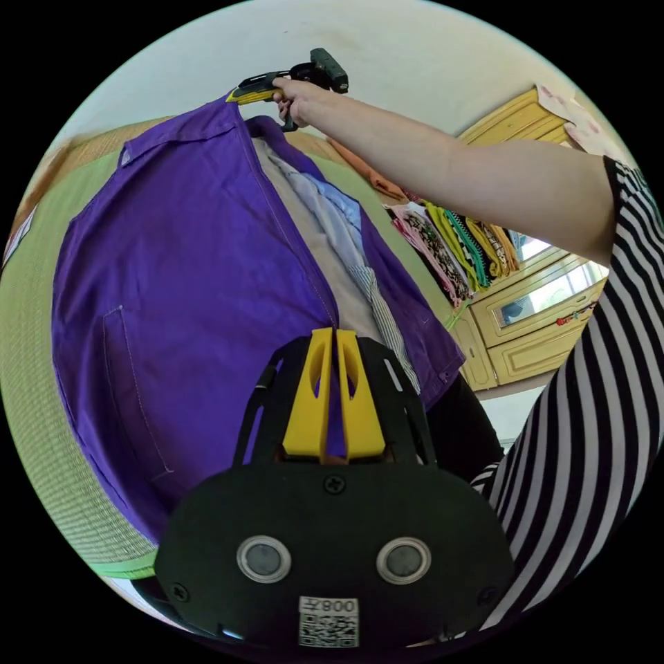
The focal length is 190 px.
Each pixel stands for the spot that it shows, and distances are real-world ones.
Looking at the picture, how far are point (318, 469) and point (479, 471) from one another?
1.433 ft

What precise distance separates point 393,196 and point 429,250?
1.388 feet

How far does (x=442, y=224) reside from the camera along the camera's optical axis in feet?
1.823

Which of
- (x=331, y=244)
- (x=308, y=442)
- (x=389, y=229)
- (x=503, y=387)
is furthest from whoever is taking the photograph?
(x=503, y=387)

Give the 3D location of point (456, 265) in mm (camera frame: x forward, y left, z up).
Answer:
(593, -438, 265)

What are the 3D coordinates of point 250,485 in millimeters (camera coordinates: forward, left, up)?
(45, 26, -44)

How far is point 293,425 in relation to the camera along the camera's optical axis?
69 millimetres

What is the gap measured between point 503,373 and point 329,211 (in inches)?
76.59

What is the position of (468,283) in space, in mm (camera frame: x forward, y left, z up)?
(593, -483, 201)

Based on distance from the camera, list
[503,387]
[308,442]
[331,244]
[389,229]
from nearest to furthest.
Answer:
1. [308,442]
2. [331,244]
3. [389,229]
4. [503,387]

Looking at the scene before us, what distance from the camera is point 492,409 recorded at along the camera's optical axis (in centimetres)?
140.8

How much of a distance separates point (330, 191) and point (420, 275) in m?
0.386

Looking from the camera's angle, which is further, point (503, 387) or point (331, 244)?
point (503, 387)

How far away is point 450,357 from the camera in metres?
0.406

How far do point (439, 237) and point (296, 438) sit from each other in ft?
2.514

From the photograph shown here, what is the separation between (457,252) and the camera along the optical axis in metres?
0.572

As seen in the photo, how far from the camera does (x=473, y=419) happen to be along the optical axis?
35.2cm

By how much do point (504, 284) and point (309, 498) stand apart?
1785 mm

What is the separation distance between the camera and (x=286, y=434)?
0.066m

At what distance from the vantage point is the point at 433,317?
1.445 feet

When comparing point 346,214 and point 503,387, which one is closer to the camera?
point 346,214

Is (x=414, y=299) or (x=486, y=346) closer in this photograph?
(x=414, y=299)

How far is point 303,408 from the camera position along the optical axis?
7.6 cm
